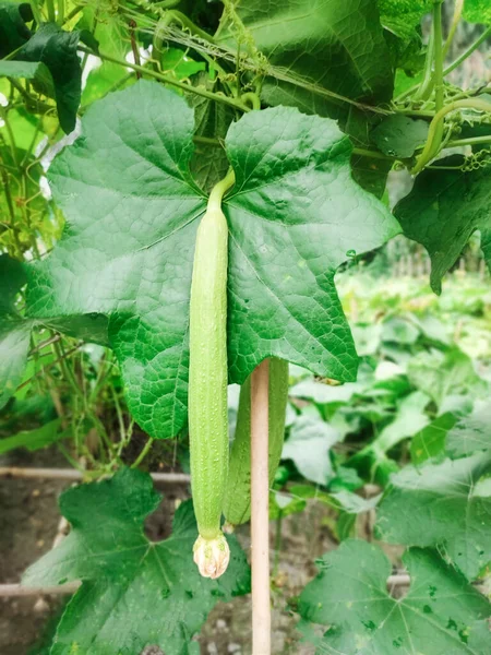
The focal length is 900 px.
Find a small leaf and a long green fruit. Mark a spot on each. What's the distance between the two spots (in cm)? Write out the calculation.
Small leaf: pixel (130, 572), depth: about 80.0 cm
Long green fruit: pixel (208, 384), depth: about 57.7 cm
Difference across the image: about 19.8 cm
Depth difference = 80.0 - 57.7 = 22.3 cm
Distance = sqrt(difference across the image^2 + depth difference^2) = sqrt(19.8^2 + 22.3^2) = 29.8 cm
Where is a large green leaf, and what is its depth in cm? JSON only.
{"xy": [159, 235], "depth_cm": 63.3}
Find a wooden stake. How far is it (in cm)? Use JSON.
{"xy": [260, 510], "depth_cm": 61.2}
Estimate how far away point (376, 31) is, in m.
0.684
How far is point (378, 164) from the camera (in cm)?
73.7
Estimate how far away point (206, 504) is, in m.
0.575
